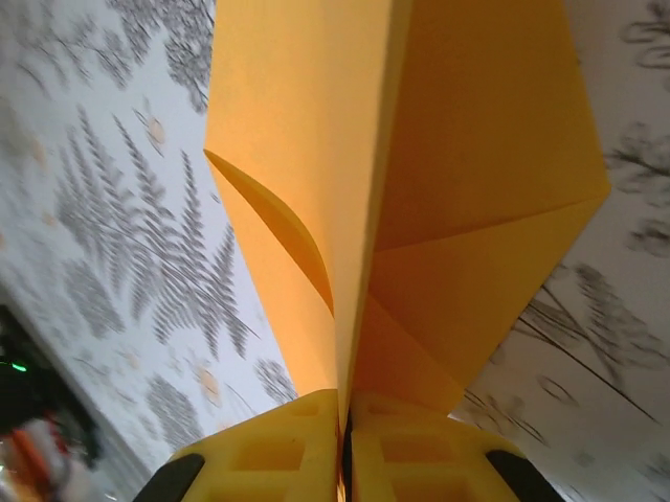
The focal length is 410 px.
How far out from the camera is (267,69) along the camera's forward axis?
9.3 cm

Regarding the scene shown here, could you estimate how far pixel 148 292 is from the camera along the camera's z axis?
0.590ft

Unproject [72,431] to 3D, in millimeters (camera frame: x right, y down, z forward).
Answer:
(-232, 158, 353)

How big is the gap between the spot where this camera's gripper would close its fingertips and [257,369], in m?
0.06

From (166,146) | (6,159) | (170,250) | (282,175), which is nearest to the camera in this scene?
(282,175)

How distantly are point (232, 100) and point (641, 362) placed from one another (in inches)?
4.06

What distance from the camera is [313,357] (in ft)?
0.38

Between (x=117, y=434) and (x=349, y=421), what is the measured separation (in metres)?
0.30

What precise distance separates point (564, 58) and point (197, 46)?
0.297ft

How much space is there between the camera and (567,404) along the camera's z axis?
7.5 cm

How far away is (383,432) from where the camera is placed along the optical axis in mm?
69

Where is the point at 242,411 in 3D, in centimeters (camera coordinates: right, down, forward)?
(-3.7, 6.3, 15.8)

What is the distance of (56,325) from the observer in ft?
1.02

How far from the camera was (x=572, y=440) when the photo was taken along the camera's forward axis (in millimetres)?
77

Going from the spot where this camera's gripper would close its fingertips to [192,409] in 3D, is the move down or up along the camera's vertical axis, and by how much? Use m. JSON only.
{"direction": "down", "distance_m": 0.039}

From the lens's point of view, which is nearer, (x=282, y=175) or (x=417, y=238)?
(x=417, y=238)

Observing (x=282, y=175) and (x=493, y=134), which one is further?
(x=282, y=175)

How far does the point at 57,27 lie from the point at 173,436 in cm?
19.9

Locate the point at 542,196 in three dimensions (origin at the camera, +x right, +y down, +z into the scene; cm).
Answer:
(3.3, -0.9, 6.6)

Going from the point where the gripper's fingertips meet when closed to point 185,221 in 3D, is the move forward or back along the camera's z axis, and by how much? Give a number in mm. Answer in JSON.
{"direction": "forward", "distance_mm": 47}

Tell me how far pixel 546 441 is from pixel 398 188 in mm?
58

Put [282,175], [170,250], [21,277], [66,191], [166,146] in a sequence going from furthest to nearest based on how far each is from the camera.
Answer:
[21,277] > [66,191] > [170,250] > [166,146] > [282,175]

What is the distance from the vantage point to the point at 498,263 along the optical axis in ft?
0.24

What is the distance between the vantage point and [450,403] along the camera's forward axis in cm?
9.2

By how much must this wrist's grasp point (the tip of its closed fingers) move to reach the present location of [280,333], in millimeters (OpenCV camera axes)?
(-19, -11, 31)

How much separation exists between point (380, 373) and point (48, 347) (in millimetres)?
374
